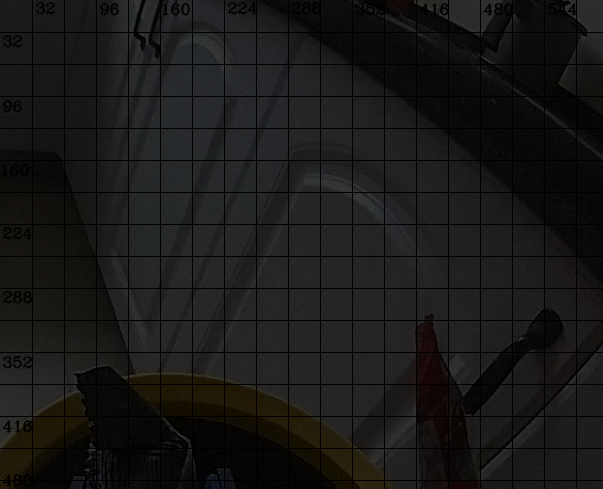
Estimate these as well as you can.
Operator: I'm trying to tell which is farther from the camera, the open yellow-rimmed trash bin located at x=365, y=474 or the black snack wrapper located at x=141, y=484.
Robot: The open yellow-rimmed trash bin sits farther back.
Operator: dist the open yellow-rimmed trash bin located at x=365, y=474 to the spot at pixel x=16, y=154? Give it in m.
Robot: Around 1.27 m.
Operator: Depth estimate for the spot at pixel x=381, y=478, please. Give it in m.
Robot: It's 0.33 m away.
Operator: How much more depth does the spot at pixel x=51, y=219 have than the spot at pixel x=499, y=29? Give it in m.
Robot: Looks like 0.49 m.
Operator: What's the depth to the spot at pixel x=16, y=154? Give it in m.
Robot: Depth: 1.29 m.
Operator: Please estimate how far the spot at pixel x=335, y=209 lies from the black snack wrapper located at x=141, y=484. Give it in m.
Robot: Somewhere around 0.41 m.
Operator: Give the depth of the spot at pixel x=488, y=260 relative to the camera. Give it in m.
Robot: Maybe 0.36 m.
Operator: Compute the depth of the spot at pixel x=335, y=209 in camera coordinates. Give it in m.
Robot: Maybe 0.50 m.
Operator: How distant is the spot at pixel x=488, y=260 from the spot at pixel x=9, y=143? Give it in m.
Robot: They're about 1.25 m apart.
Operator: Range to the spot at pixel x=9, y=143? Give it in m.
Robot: About 1.26 m.
